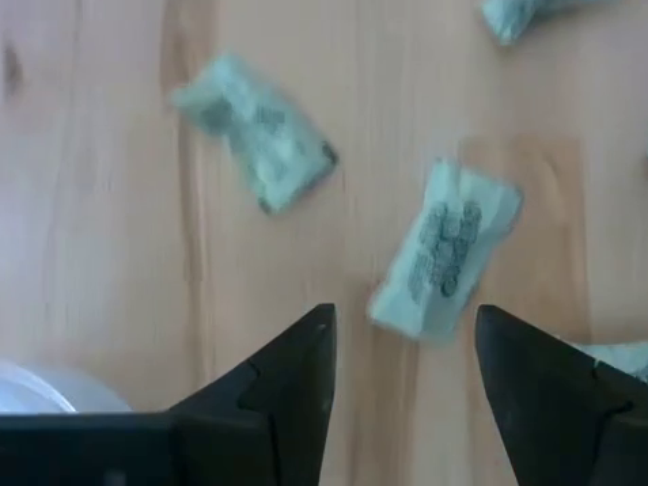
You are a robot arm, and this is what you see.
1. Would you say the spot at pixel 69,315 is behind the spot at pixel 641,185, depth-wise, from the camera's view? Yes or no?
yes
2. Can you tell me which is farther away, the spot at pixel 18,69 or the spot at pixel 340,258?
the spot at pixel 18,69
3. What's the distance from my viewpoint to the spot at pixel 181,327?
16.9 centimeters
4. If I'm looking through this camera, how far away is the spot at pixel 205,288?
16.7 centimeters
5. How far does the camera sit from the spot at pixel 440,171?
15.3 centimeters
